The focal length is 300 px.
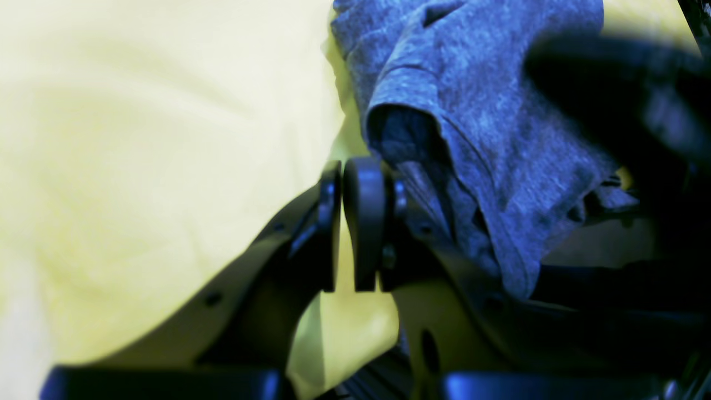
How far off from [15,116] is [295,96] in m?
0.13

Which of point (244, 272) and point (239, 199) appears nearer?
point (244, 272)

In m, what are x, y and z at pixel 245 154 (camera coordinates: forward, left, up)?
(0.166, 0.064, 0.027)

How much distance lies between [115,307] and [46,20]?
0.14 meters

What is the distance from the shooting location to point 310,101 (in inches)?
7.25

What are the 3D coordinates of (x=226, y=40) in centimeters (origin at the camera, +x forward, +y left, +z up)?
(17.2, 7.8, 9.3)

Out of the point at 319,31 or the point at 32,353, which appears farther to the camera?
the point at 319,31

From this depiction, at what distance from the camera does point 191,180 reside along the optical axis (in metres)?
0.15

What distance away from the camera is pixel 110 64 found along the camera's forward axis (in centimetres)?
14.9

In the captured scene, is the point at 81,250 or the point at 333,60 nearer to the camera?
the point at 81,250

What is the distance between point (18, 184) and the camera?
0.422 ft

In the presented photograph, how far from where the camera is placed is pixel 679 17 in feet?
1.35

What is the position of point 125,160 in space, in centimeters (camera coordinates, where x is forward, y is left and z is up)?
(14.5, 11.4, 2.0)

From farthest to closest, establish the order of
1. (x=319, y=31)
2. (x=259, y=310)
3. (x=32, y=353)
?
1. (x=319, y=31)
2. (x=32, y=353)
3. (x=259, y=310)

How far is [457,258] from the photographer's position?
2.90 inches

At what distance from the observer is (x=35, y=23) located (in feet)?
0.46

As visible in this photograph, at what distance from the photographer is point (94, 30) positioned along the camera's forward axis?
5.84 inches

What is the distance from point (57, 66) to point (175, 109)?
0.175 feet

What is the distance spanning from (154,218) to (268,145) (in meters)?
0.07

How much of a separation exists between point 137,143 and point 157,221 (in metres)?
0.04

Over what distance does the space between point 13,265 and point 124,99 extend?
87 mm

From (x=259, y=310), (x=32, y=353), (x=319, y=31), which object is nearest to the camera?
(x=259, y=310)

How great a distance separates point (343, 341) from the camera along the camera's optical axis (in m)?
0.18
